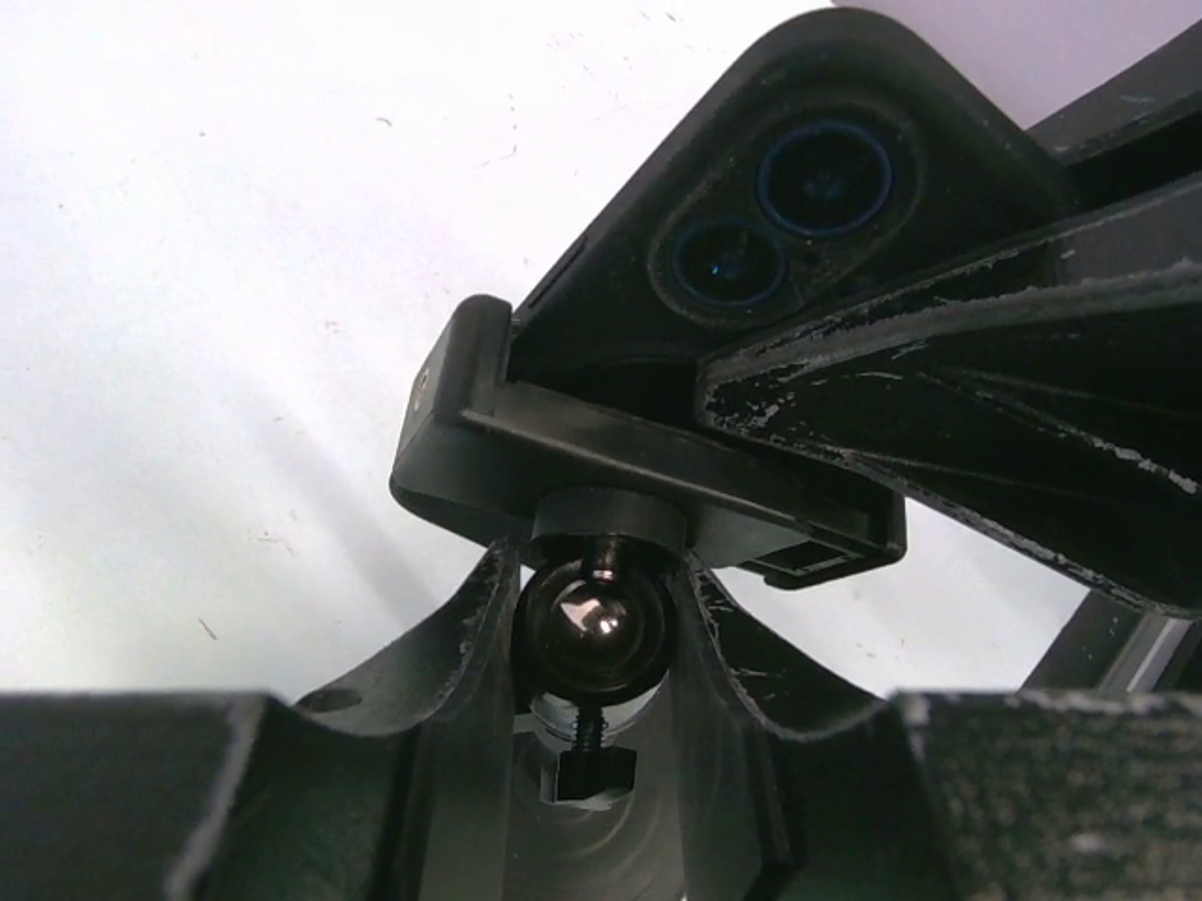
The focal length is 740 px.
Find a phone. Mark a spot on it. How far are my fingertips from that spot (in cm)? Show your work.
Where the fingertips would meet: pixel (598, 544), depth ≈ 14.9 cm
Phone: pixel (840, 164), depth ≈ 9.1 cm
Forward = object depth - fingertip depth = 9.1 - 14.9 = -5.8 cm
Right of the fingertips ≈ 3.1 cm
Down from the fingertips ≈ -5.4 cm
Straight-line distance = √(forward² + right² + down²) = √((-5.8)² + 3.1² + (-5.4)²) = 8.5 cm
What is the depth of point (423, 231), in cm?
38.0
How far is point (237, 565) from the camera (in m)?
0.281
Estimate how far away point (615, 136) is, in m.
0.456
